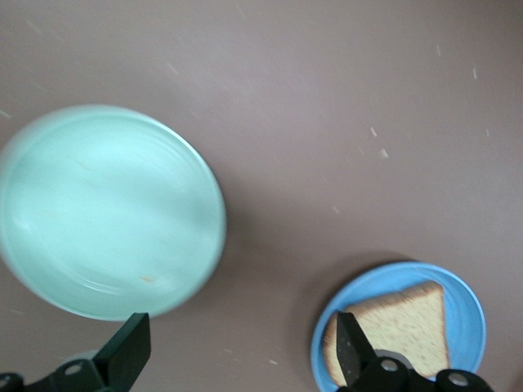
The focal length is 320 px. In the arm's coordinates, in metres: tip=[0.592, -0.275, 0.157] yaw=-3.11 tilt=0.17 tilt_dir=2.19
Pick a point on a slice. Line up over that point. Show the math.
Slice: at (404, 322)
Spot straight below the gripper: (238, 224)
Gap right in the picture ≈ 0.175 m
Gap up in the picture ≈ -0.115 m
Picture right, in the arm's axes = (cos(yaw), sin(yaw)) = (cos(-3.11), sin(-3.11)) = (-1.000, -0.032)
Picture up, in the arm's axes = (-sin(yaw), cos(yaw)) = (0.032, -1.000)
Move = gap right × picture right + gap up × picture up = 0.175 × (-1.000, -0.032) + (-0.115) × (0.032, -1.000) = (-0.179, 0.109) m
Target = tip + move = (0.592, -0.275) + (-0.179, 0.109) = (0.413, -0.166) m
Distance to move = √((-0.179)² + 0.109²) = 0.210 m
Already lined up (within 0.02 m)? 0.210 ≥ 0.02, so no
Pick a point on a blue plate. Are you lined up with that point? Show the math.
Blue plate: at (463, 312)
Spot straight below the gripper: (238, 224)
Gap right in the picture ≈ 0.252 m
Gap up in the picture ≈ -0.113 m
Picture right, in the arm's axes = (cos(yaw), sin(yaw)) = (cos(-3.11), sin(-3.11)) = (-1.000, -0.032)
Picture up, in the arm's axes = (-sin(yaw), cos(yaw)) = (0.032, -1.000)
Move = gap right × picture right + gap up × picture up = 0.252 × (-1.000, -0.032) + (-0.113) × (0.032, -1.000) = (-0.256, 0.105) m
Target = tip + move = (0.592, -0.275) + (-0.256, 0.105) = (0.336, -0.170) m
Distance to move = √((-0.256)² + 0.105²) = 0.277 m
Lined up (within 0.02 m)? 0.277 ≥ 0.02, so no
